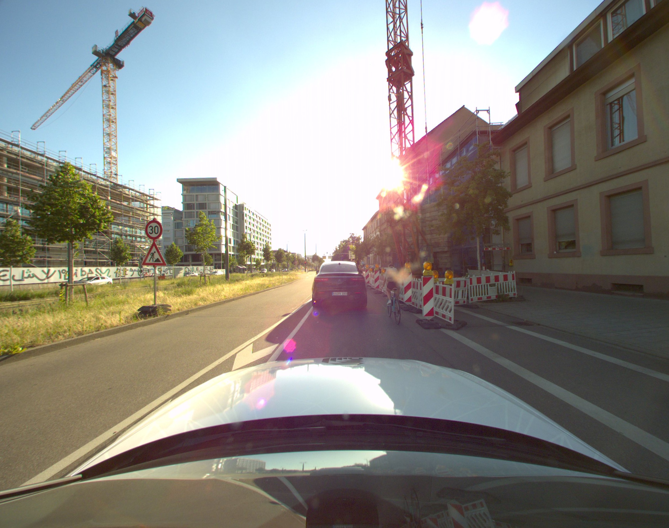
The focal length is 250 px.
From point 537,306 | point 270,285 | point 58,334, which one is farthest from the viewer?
point 270,285

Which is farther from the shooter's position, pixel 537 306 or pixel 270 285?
pixel 270 285

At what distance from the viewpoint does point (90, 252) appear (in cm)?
4659

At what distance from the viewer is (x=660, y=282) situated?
7.72 m

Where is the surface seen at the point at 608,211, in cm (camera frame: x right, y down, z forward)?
(992, -185, 920)

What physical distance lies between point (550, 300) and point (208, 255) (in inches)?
2085

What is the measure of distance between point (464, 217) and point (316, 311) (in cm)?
739

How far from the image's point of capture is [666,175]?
7500 millimetres

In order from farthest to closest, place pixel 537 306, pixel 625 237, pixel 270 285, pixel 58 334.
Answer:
pixel 270 285 → pixel 625 237 → pixel 537 306 → pixel 58 334

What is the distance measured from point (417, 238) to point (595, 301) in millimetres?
7709

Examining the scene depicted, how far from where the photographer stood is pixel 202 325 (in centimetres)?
673

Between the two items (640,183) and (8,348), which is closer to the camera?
(8,348)

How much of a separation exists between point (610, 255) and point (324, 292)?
10458 mm

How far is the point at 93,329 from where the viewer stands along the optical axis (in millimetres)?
5725

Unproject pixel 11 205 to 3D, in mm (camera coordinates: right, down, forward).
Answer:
(-46493, -8008, 35498)

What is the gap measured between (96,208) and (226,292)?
20.6 ft

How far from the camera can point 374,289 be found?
15917 millimetres

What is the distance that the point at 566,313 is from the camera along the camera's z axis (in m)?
7.03

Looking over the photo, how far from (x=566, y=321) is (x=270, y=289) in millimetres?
14346

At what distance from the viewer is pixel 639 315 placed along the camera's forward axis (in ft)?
20.3

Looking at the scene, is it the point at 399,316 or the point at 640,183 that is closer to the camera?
the point at 399,316

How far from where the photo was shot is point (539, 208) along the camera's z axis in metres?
12.1

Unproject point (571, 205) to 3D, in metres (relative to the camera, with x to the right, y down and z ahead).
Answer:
(9.87, -2.41, 10.63)
